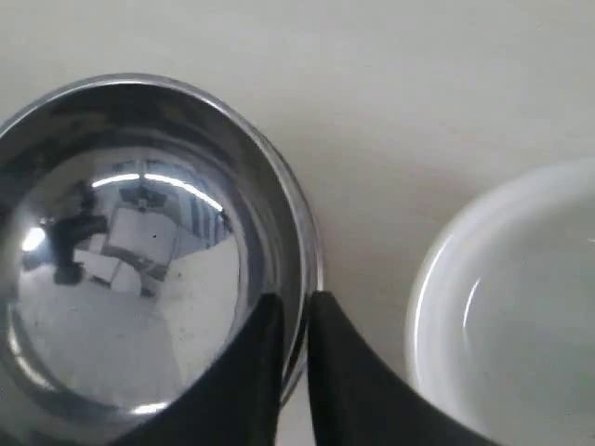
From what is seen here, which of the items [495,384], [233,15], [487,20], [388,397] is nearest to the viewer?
[388,397]

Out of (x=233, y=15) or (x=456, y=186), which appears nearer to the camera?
(x=456, y=186)

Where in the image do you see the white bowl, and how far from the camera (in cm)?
(511, 306), 19.5 cm

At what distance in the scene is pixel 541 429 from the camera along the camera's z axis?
0.19 metres

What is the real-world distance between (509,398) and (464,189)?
89mm

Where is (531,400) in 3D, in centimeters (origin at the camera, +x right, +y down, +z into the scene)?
(9.6, 8.0, 18.9)

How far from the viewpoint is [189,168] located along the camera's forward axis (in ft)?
0.55

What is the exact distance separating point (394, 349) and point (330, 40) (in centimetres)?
15.2

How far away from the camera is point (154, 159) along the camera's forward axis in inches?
6.53

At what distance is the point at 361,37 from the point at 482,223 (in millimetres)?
115

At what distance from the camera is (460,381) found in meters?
0.20

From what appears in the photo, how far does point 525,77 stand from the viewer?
210 millimetres

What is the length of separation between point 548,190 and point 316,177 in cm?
9.9

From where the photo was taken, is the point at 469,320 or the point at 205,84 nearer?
the point at 469,320

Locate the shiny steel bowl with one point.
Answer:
[130, 251]

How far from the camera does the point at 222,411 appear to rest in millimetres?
67

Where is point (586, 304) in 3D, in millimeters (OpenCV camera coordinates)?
(119, 41, 190)

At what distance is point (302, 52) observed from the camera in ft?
0.77

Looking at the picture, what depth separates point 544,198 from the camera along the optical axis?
0.17 metres
